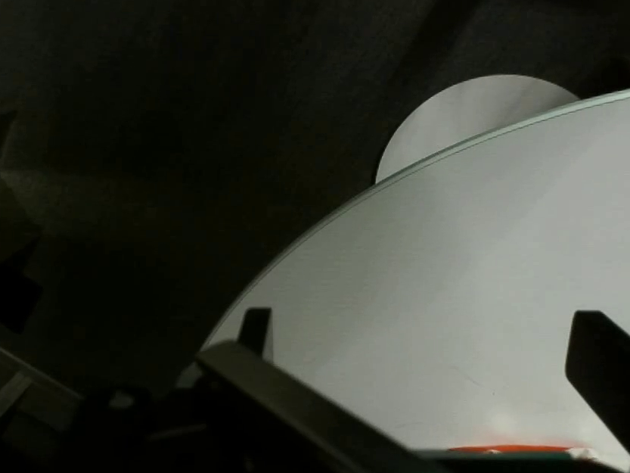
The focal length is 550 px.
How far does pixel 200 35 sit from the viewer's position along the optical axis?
1.187 m

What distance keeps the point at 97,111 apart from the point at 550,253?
1.182 metres

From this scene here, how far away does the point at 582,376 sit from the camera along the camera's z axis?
153 mm

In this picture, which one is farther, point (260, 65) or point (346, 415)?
point (260, 65)

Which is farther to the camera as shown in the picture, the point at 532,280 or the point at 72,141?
the point at 72,141

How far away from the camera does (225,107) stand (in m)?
1.245

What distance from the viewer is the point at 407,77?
115.5 cm

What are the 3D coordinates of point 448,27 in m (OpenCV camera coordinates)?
(0.262, -0.411, 1.104)

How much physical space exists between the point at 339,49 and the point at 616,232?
0.895 metres

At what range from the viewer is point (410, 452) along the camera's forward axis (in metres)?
0.083

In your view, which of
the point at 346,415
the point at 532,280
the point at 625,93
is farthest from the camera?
the point at 532,280

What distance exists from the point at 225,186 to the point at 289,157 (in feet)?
0.578

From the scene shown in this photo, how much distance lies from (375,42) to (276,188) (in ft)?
1.286

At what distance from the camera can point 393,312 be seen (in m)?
0.407

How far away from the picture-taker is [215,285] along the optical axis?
4.793 feet

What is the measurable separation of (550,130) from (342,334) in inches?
7.98

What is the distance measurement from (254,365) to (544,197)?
11.45 inches

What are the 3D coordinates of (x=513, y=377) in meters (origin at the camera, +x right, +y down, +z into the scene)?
(0.149, 0.106, 0.413)

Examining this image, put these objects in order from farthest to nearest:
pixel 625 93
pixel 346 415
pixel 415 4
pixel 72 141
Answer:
pixel 72 141 → pixel 415 4 → pixel 625 93 → pixel 346 415

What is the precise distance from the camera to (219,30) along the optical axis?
117.7 centimetres

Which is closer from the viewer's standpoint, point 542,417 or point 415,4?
point 542,417

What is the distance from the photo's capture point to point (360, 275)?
1.303 feet

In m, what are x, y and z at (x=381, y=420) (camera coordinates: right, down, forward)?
(0.055, 0.152, 0.453)
